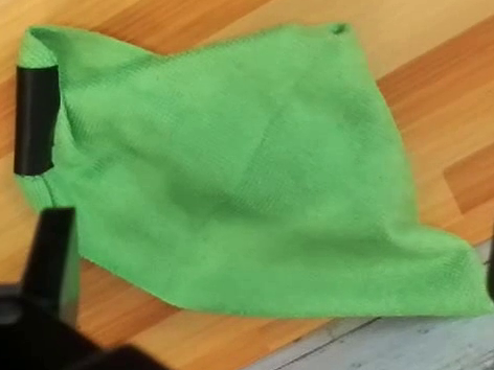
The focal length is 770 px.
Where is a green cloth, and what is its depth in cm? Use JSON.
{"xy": [232, 179], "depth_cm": 31.3}
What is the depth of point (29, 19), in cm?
34.1
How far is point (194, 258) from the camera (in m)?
0.336
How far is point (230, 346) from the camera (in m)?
0.391
